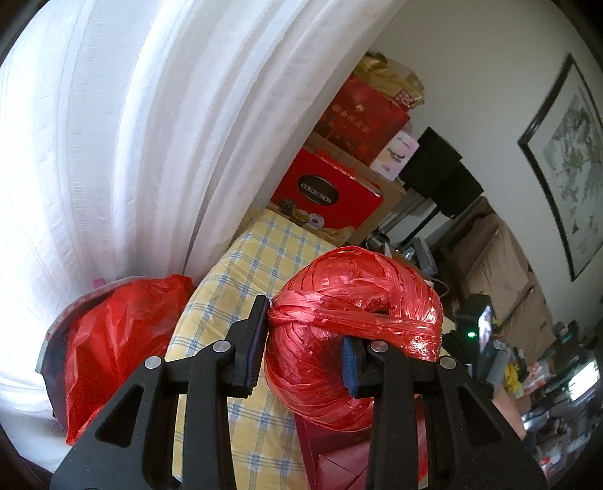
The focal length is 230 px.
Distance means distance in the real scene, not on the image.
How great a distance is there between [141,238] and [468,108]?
4.212 feet

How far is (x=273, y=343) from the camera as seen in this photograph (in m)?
0.094

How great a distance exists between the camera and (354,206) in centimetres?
62.8

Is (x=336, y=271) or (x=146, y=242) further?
(x=146, y=242)

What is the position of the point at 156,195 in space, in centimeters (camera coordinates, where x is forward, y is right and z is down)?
(26.4, -19.1, -6.3)

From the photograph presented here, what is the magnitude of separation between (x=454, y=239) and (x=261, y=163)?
1.183 metres

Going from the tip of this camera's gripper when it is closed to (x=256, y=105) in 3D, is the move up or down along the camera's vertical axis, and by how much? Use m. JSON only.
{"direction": "up", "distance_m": 0.183}

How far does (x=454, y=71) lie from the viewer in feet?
2.114

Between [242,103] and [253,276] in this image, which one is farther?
[253,276]

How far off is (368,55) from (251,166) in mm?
560

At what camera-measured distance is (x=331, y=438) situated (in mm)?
155

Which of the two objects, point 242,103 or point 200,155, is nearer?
point 242,103

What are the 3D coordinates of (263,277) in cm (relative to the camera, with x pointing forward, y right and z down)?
(30.2, -4.8, 4.5)

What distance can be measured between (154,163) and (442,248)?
4.124 ft

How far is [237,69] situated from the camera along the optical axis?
180 millimetres

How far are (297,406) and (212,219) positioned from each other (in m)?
0.294

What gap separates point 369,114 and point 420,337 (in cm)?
63.7

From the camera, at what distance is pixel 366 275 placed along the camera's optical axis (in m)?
0.096

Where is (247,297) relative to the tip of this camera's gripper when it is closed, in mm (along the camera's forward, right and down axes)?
(138, -62, 31)

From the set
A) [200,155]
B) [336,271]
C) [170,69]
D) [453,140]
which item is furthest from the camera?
[453,140]

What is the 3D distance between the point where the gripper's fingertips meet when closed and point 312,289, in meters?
0.038

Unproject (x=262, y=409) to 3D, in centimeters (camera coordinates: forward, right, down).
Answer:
(18.3, -3.6, 16.3)

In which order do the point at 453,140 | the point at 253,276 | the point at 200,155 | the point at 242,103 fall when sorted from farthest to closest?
the point at 453,140 > the point at 253,276 > the point at 200,155 > the point at 242,103

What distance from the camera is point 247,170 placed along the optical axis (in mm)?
276

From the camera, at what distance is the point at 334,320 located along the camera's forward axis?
0.274 ft

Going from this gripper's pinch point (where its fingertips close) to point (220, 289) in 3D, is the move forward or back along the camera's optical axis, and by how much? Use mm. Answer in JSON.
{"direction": "forward", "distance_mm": 128}

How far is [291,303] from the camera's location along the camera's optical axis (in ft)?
0.303
